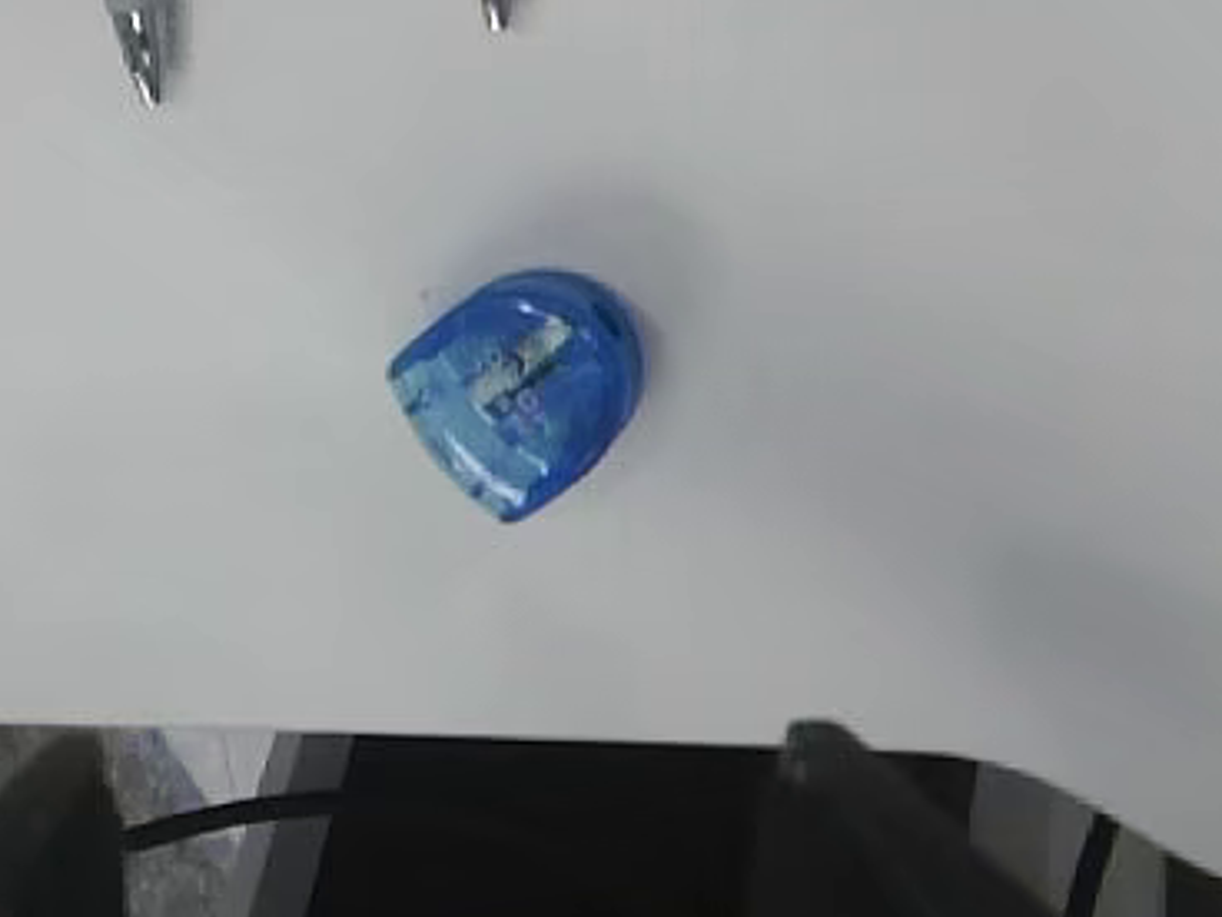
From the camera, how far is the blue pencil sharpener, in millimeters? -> 271 millimetres
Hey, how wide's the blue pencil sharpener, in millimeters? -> 41 millimetres
